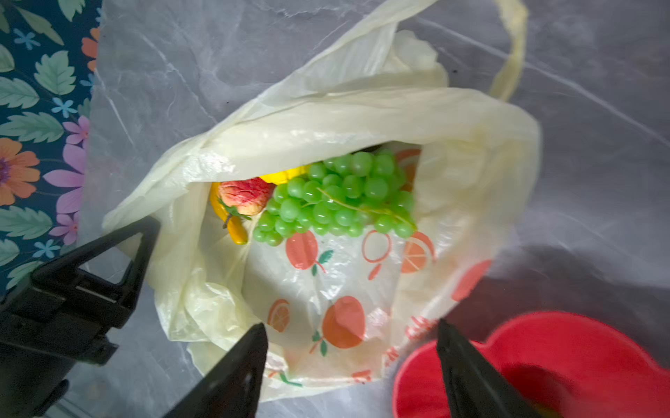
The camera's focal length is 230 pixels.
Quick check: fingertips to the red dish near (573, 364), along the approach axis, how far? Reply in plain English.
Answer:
Looks like 0.042 m.
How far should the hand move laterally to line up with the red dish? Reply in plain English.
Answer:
Maybe 0.164 m to the right.
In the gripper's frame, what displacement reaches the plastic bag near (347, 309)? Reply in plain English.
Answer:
The gripper should go 0.002 m to the right, 0.106 m down and 0.104 m forward.
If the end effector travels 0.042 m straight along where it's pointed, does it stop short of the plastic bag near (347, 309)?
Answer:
yes
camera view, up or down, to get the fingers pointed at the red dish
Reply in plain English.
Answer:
Direction: down.
